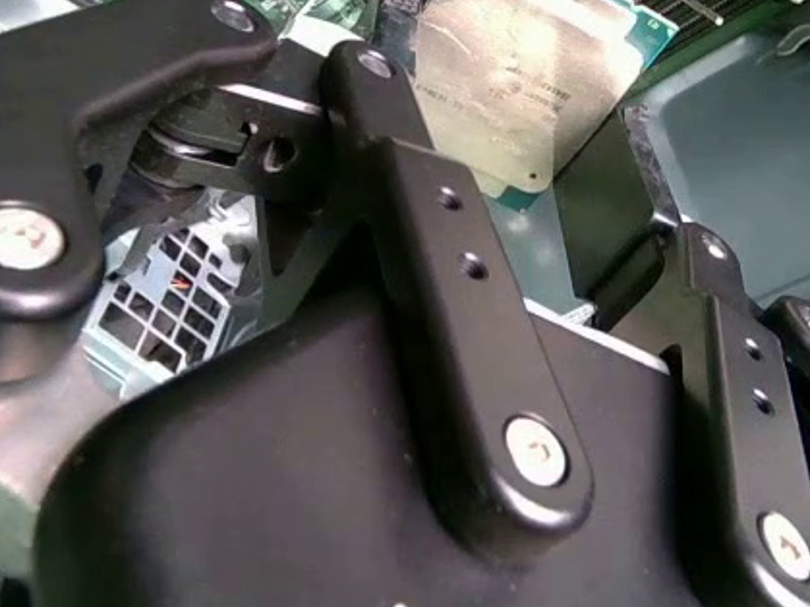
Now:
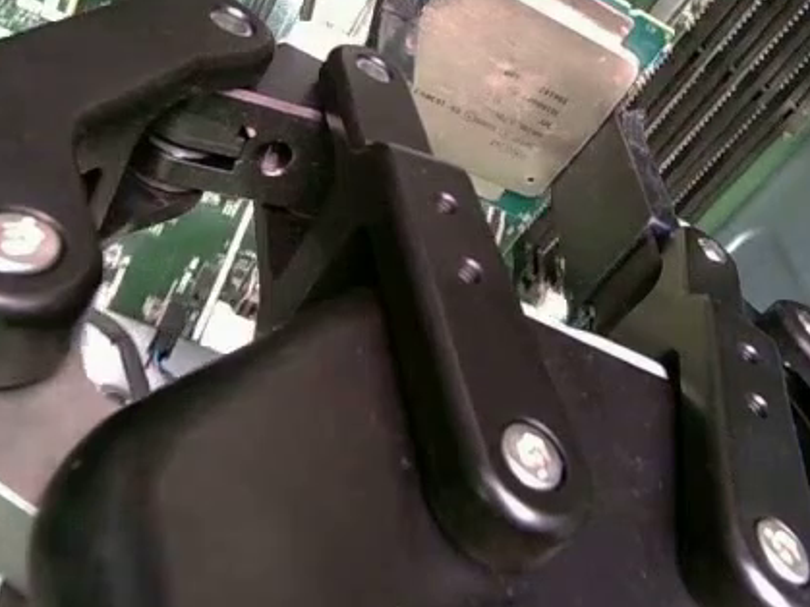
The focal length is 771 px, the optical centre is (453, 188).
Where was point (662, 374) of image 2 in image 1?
on the gripper
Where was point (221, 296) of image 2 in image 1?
hidden
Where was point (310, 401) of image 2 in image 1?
on the gripper
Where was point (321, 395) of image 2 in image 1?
on the gripper
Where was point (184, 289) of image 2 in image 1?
hidden
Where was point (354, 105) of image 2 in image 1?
on the gripper
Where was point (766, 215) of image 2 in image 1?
hidden
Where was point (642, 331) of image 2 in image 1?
on the gripper
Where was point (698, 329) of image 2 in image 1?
on the gripper
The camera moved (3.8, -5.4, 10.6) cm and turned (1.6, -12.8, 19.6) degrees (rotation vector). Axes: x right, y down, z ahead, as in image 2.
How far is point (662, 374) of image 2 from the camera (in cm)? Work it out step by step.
In image 1: it moves with the camera, so can't triangulate
Estimated depth ≈ 9.8 cm
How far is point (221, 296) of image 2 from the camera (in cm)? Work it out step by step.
In image 1: hidden, so can't triangulate
Estimated depth ≈ 23.2 cm
